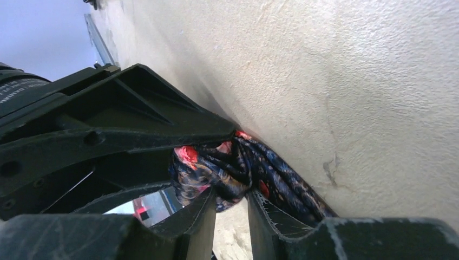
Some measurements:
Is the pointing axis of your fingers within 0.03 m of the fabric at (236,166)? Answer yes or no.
Yes.
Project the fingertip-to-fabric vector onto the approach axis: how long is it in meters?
0.01 m.
